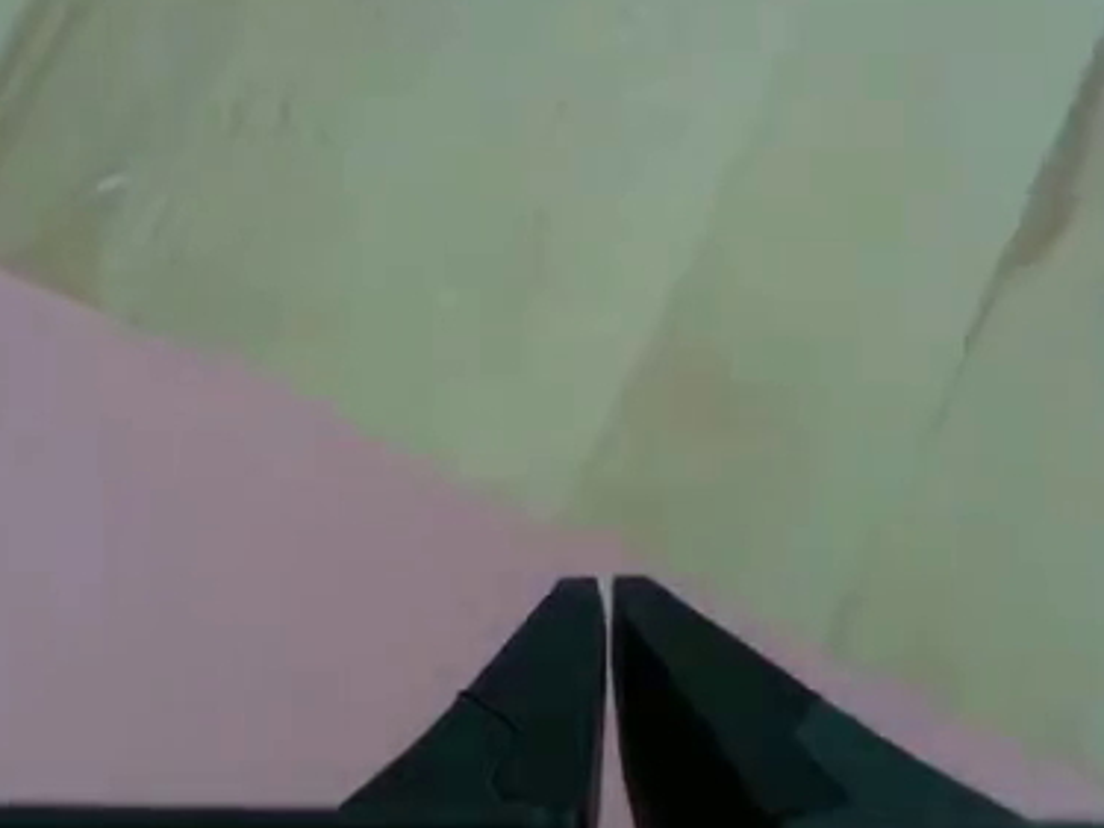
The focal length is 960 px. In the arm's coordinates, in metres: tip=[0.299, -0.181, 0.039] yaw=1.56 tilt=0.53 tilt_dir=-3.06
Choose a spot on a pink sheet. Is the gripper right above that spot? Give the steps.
Pink sheet: pixel (275, 590)
Spot straight below the gripper: (568, 620)
Gap right in the picture ~ -0.048 m
Gap up in the picture ~ 0.004 m
Picture right, in the arm's axes = (cos(yaw), sin(yaw)) = (cos(1.56), sin(1.56)) = (0.011, 1.000)
Picture up, in the arm's axes = (-sin(yaw), cos(yaw)) = (-1.000, 0.011)
Move = gap right * picture right + gap up * picture up = -0.048 * (0.011, 1.000) + 0.004 * (-1.000, 0.011) = (-0.005, -0.048) m
Target = tip + move = (0.299, -0.181) + (-0.005, -0.048) = (0.294, -0.229) m
Distance to move = sqrt((-0.005)**2 + (-0.048)**2) = 0.048 m
Lined up (within 0.02 m)? 0.048 >= 0.02, so no
